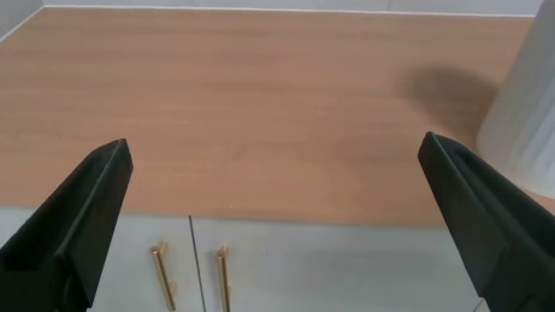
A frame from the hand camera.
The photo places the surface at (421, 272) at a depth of 0.513 m.
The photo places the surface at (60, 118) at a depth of 0.522 m.
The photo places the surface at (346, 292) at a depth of 0.554 m.
